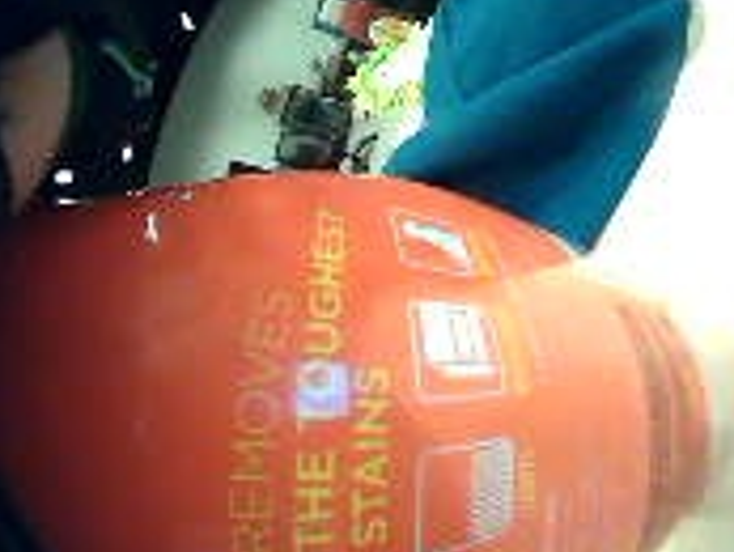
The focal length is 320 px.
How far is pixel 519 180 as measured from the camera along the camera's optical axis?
14.7cm

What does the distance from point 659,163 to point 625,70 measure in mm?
47

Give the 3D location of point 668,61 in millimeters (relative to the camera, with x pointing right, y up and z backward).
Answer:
(119, 96, -77)

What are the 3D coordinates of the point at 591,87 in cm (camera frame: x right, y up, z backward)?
(9.5, 8.8, -10.5)

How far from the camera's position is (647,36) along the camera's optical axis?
0.078 meters

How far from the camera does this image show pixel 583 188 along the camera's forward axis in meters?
0.121

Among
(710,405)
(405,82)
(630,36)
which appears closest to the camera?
(710,405)

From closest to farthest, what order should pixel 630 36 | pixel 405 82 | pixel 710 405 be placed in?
pixel 710 405, pixel 630 36, pixel 405 82

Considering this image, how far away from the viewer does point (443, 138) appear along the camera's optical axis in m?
0.161

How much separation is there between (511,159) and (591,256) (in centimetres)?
6.5

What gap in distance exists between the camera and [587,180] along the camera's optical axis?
11.9 centimetres

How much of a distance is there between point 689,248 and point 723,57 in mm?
88

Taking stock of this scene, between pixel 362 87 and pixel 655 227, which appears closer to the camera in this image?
pixel 655 227

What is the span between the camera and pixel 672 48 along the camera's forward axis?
7.3 cm

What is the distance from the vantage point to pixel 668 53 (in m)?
0.075

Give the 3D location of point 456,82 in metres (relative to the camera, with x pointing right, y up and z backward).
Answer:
(0.054, 0.137, -0.197)

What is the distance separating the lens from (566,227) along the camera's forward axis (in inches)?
5.10

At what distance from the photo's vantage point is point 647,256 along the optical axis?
3.68 inches

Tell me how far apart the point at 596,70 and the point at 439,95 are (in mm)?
132

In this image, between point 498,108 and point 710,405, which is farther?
point 498,108

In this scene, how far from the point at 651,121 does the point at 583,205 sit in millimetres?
51

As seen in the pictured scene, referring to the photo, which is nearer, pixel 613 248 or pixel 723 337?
pixel 723 337

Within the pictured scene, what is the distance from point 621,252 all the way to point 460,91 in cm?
15.6
